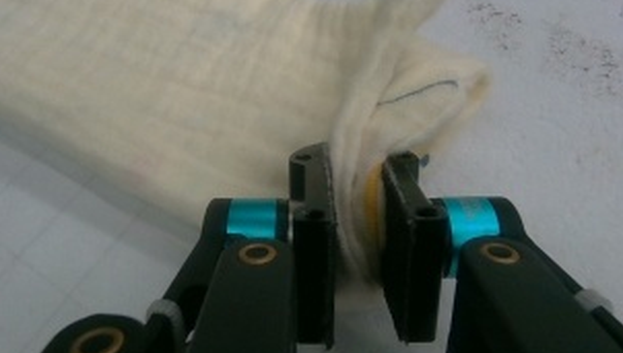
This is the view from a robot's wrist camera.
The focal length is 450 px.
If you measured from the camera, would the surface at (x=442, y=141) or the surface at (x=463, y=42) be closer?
Weighing the surface at (x=442, y=141) against the surface at (x=463, y=42) for camera distance, the nearer is the surface at (x=442, y=141).

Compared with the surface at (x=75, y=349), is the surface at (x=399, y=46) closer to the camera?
No

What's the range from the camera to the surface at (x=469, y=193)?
The surface at (x=469, y=193) appears at a camera distance of 116 mm.

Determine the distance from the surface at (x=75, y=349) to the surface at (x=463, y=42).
The surface at (x=463, y=42) lies at a distance from the surface at (x=75, y=349) of about 135 mm.

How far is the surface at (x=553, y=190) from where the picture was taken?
The surface at (x=553, y=190) sits 115 mm from the camera.

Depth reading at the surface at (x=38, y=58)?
Along the camera's viewing axis, the surface at (x=38, y=58) is 118 mm out.

